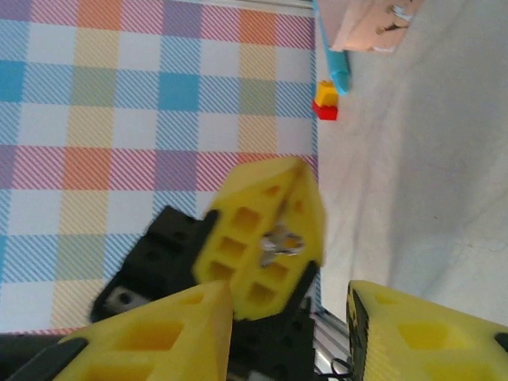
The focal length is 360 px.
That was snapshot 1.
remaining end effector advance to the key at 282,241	43 mm
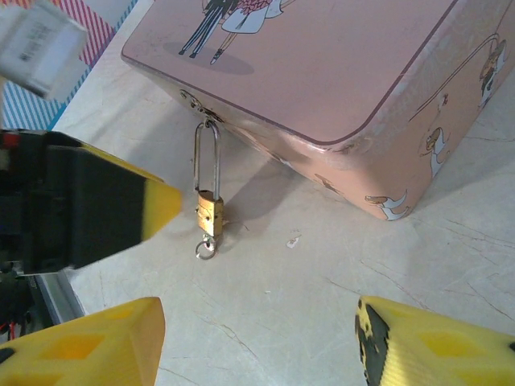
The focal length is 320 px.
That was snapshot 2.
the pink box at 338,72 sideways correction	31 mm right
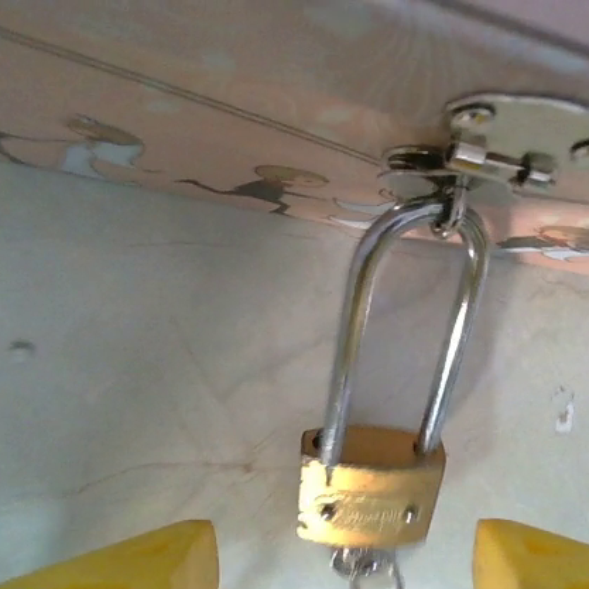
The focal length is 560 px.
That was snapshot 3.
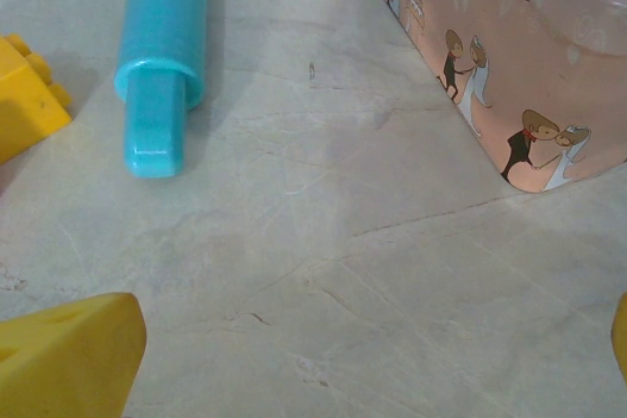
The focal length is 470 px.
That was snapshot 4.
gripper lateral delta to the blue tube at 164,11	83 mm left
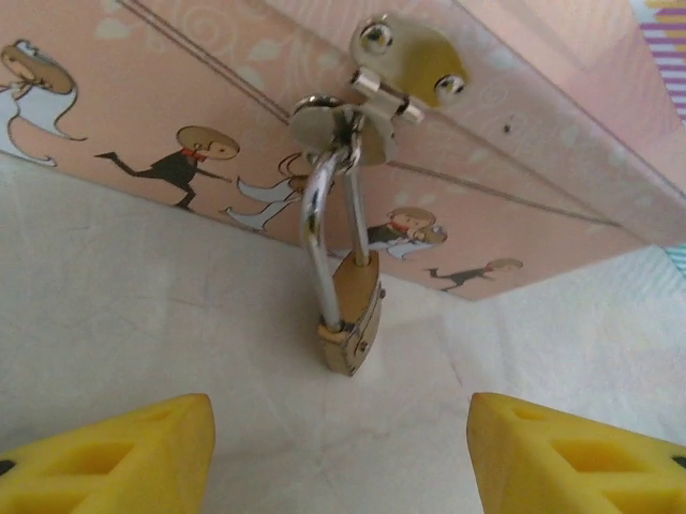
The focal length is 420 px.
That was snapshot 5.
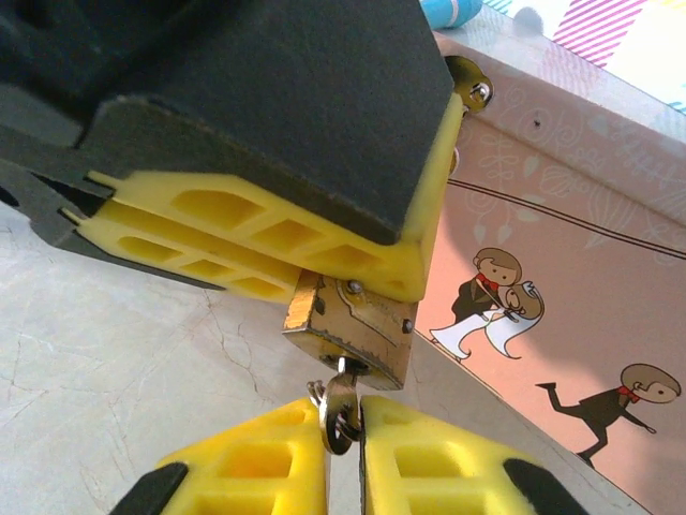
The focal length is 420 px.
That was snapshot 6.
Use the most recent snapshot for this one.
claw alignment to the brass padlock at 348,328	1 mm right, 27 mm up
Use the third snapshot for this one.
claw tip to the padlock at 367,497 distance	27 mm
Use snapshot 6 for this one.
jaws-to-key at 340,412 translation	1 mm left, 12 mm up, 10 mm back
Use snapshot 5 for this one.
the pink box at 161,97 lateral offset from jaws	34 mm left
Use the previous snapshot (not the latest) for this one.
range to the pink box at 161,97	78 mm
